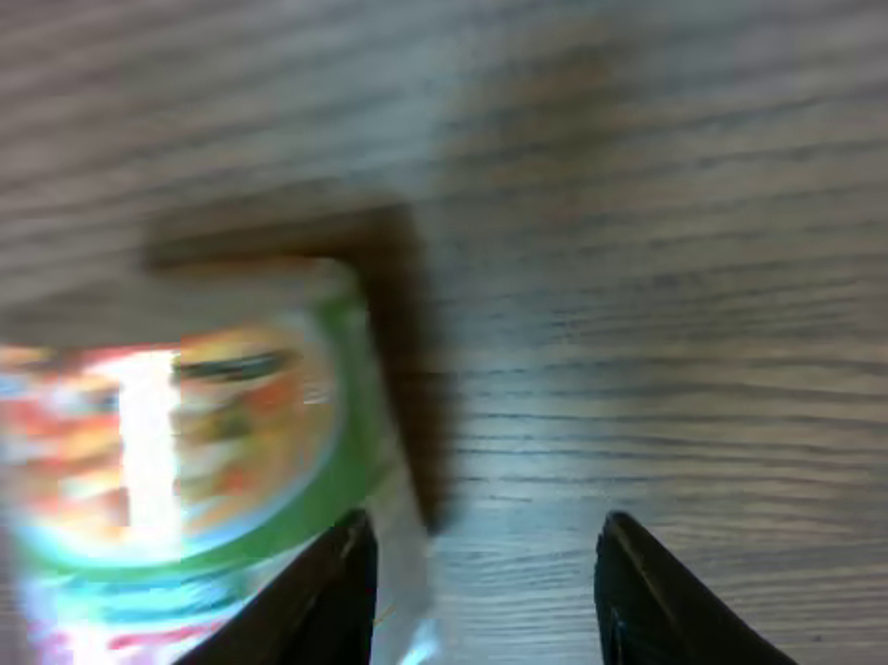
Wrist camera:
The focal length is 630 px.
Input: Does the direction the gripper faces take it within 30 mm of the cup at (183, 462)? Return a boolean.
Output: false
